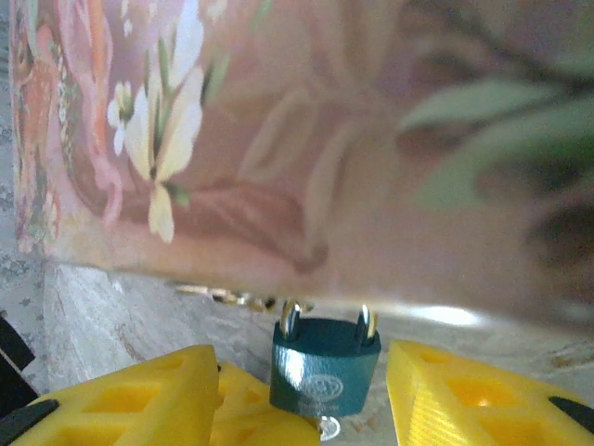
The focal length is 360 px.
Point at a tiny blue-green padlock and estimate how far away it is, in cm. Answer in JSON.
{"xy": [325, 358], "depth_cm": 7.5}
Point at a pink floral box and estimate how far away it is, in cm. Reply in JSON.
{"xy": [232, 120], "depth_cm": 4.7}
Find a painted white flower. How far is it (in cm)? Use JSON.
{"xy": [121, 109], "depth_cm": 6.7}
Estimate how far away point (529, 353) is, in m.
0.09
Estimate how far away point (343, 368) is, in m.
0.08
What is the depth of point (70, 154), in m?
0.09
